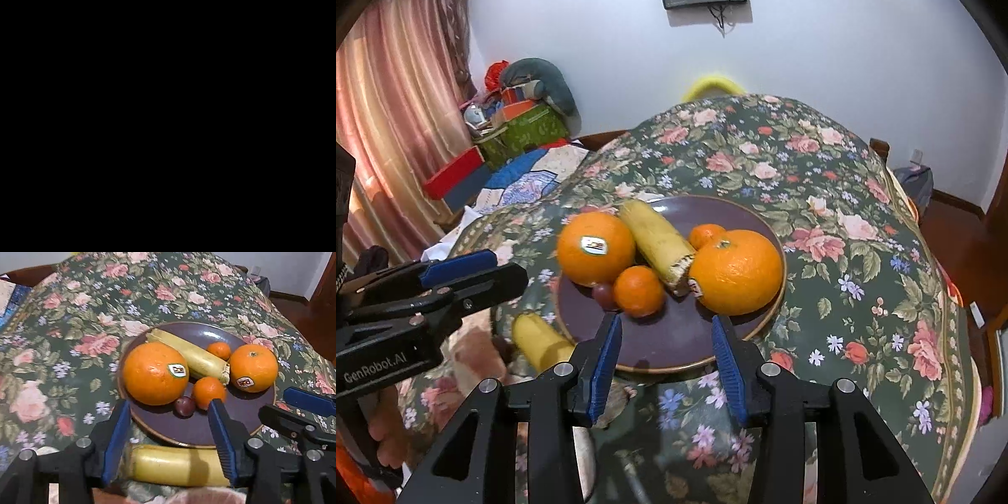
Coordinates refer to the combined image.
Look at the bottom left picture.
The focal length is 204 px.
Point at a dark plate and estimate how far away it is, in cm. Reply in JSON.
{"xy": [250, 410], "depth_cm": 21.8}
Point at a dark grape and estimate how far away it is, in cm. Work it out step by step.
Pixel: (184, 406)
Endpoints: (176, 412), (195, 402)
Span in the image = √((195 − 176)² + (412 − 402)²) = 21 px
Physical span ≈ 2.1 cm
Distance from the camera = focal length × physical span ÷ span in the image = 204 × 2.1 ÷ 21 = 20.4 cm
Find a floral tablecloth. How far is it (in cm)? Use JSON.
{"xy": [38, 351], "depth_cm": 22.0}
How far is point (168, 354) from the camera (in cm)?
19.8
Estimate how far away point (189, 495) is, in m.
0.137
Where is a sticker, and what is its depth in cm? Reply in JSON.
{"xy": [177, 370], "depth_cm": 19.1}
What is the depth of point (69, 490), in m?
0.049
